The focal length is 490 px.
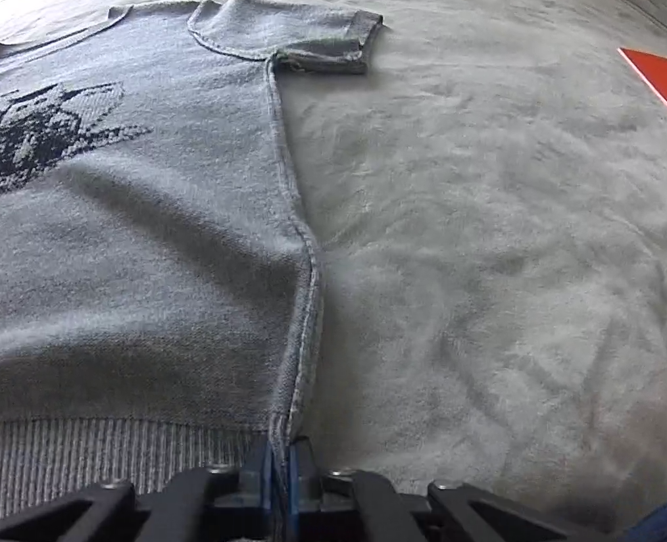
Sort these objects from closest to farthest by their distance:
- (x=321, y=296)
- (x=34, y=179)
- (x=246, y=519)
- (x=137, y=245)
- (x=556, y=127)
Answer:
(x=246, y=519), (x=321, y=296), (x=137, y=245), (x=34, y=179), (x=556, y=127)

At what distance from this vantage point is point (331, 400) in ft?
0.548

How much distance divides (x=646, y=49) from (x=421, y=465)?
554 mm

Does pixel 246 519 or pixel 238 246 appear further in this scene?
pixel 238 246

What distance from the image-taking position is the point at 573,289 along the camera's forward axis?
0.682 ft

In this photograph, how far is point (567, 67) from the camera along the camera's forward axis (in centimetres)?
37.9

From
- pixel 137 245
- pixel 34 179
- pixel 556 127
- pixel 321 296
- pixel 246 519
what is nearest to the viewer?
pixel 246 519

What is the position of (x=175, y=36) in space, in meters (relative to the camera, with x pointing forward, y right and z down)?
(0.404, -0.139, -0.223)

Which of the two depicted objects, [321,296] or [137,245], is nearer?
[321,296]

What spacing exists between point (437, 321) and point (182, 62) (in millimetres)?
294

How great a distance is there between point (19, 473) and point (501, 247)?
22.2 cm

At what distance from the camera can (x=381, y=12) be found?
44.7 centimetres

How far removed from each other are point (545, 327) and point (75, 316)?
199mm

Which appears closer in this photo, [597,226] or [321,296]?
[321,296]

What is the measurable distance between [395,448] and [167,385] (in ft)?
0.263

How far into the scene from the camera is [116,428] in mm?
144

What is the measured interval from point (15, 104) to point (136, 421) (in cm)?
33.2

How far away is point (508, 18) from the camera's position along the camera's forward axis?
0.456m

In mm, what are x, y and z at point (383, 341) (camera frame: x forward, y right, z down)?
(188, 19, 27)

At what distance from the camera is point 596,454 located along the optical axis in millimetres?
153

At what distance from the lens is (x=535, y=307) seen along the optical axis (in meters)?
0.200

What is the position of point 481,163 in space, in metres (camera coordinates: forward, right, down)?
(0.269, 0.085, -0.063)

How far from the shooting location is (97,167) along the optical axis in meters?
0.252
